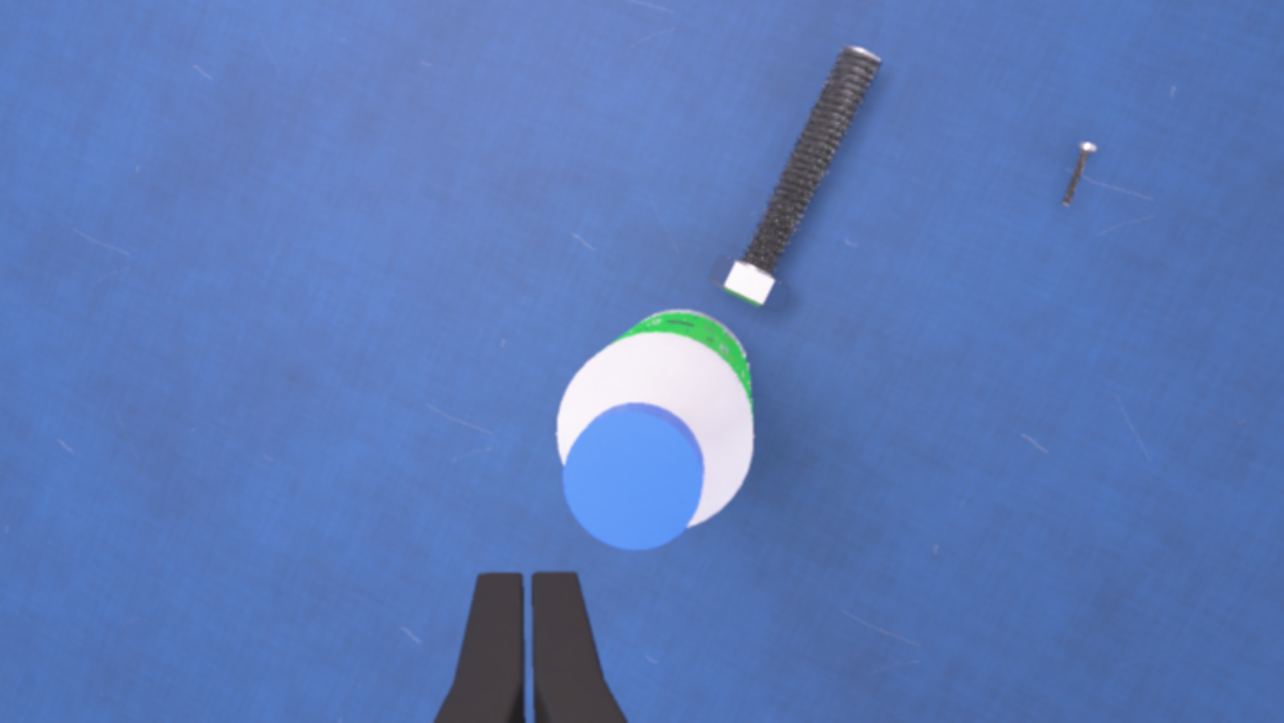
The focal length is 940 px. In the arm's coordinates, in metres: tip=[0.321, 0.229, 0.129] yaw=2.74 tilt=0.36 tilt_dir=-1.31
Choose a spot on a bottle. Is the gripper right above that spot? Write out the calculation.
Bottle: pixel (649, 447)
Going straight down, the gripper lands at: (604, 484)
Error right in the image ~ 0.009 m
Error up in the image ~ 0.008 m
Image right, in the arm's axes = (cos(yaw), sin(yaw)) = (cos(2.74), sin(2.74)) = (-0.920, 0.391)
Image up, in the arm's axes = (-sin(yaw), cos(yaw)) = (-0.391, -0.920)
Move = error right * image right + error up * image up = 0.009 * (-0.920, 0.391) + 0.008 * (-0.391, -0.920) = (-0.011, -0.004) m
Goal = tip + move = (0.321, 0.229) + (-0.011, -0.004) = (0.310, 0.225) m
Length of the move = sqrt((-0.011)**2 + (-0.004)**2) = 0.012 m
Lined up (within 0.02 m)? 0.012 < 0.02, so yes
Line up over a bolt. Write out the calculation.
Bolt: pixel (799, 181)
Going straight down, the gripper lands at: (604, 484)
Error right in the image ~ 0.049 m
Error up in the image ~ 0.073 m
Image right, in the arm's axes = (cos(yaw), sin(yaw)) = (cos(2.74), sin(2.74)) = (-0.920, 0.391)
Image up, in the arm's axes = (-sin(yaw), cos(yaw)) = (-0.391, -0.920)
Move = error right * image right + error up * image up = 0.049 * (-0.920, 0.391) + 0.073 * (-0.391, -0.920) = (-0.074, -0.048) m
Goal = tip + move = (0.321, 0.229) + (-0.074, -0.048) = (0.247, 0.181) m
Length of the move = sqrt((-0.074)**2 + (-0.048)**2) = 0.088 m
Lined up before the move (within 0.02 m)? 0.088 >= 0.02, so no
